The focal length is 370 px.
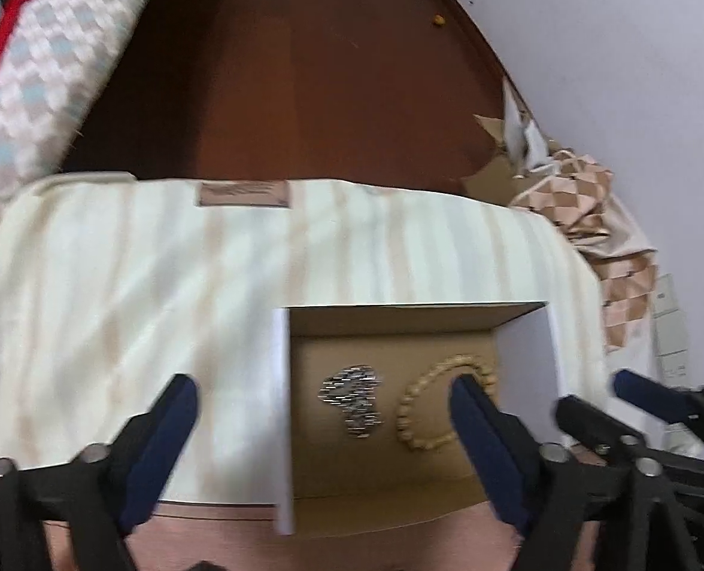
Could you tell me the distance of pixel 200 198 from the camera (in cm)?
25.9

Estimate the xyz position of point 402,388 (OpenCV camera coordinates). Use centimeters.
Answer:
(3.6, 7.3, 25.2)

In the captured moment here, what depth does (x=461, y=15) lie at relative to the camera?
3.970ft

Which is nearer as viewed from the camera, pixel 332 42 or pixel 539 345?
pixel 539 345

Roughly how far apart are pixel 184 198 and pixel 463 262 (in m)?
0.23

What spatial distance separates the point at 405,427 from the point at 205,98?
0.95m

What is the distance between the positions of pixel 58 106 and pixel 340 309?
1.284ft

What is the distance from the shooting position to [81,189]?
9.67 inches

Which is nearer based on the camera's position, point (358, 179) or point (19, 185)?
point (19, 185)

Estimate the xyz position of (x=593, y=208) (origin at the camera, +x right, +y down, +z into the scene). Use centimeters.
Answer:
(46.1, -14.0, 57.6)

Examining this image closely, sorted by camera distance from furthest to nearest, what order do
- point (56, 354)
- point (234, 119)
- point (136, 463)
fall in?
point (234, 119)
point (56, 354)
point (136, 463)

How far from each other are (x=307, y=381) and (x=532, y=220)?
263 millimetres

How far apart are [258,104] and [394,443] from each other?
2.972ft

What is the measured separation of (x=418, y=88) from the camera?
102.4cm

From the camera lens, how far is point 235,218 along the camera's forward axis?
262 mm

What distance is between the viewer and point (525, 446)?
0.08 m

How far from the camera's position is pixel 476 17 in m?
1.14

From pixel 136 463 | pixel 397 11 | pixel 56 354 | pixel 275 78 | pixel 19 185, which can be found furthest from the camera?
pixel 397 11

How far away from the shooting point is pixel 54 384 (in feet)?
0.62

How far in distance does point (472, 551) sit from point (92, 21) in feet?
2.43

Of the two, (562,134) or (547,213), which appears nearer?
(547,213)

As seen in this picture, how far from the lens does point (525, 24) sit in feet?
2.92

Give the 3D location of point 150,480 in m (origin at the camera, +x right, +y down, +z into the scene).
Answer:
(-0.048, 0.048, 0.070)
